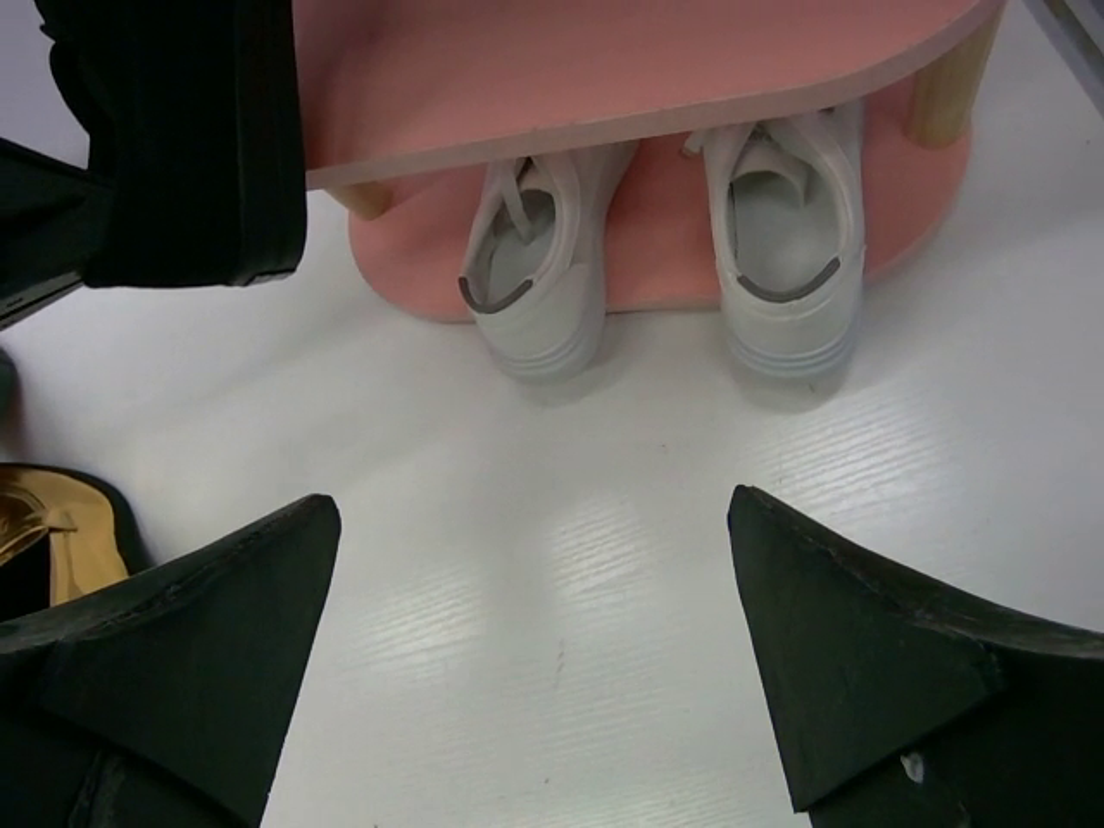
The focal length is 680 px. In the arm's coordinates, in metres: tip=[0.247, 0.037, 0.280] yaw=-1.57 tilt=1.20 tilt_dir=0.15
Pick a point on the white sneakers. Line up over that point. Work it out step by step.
White sneakers: at (535, 278)
Going straight down, the gripper lands at: (711, 579)
Error right in the picture: about -0.059 m
Error up in the picture: about 0.140 m
Picture right, in the arm's axes = (cos(yaw), sin(yaw)) = (cos(-1.57), sin(-1.57)) = (0.001, -1.000)
Picture up, in the arm's axes = (-sin(yaw), cos(yaw)) = (1.000, 0.001)
Move = error right * picture right + error up * picture up = -0.059 * (0.001, -1.000) + 0.140 * (1.000, 0.001) = (0.140, 0.059) m
Goal = tip + move = (0.247, 0.037) + (0.140, 0.059) = (0.387, 0.096) m
Distance to move = sqrt(0.140^2 + 0.059^2) = 0.152 m
Lined up before the move (within 0.02 m)? 0.152 >= 0.02, so no
